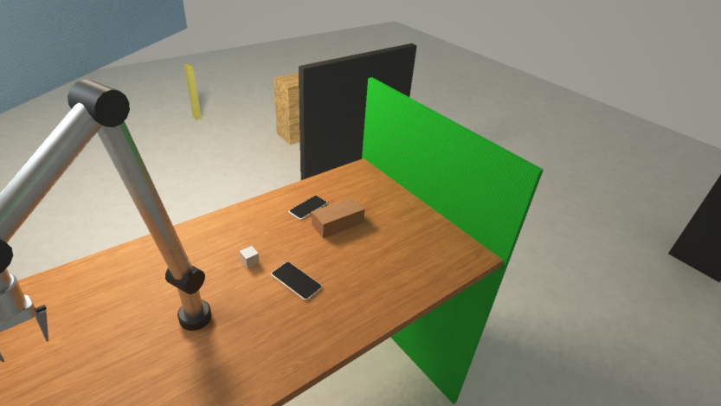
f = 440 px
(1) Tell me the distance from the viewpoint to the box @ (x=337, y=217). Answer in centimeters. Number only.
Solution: 153
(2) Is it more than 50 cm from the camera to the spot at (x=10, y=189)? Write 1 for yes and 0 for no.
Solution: 1
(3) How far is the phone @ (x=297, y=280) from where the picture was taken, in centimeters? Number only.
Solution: 136
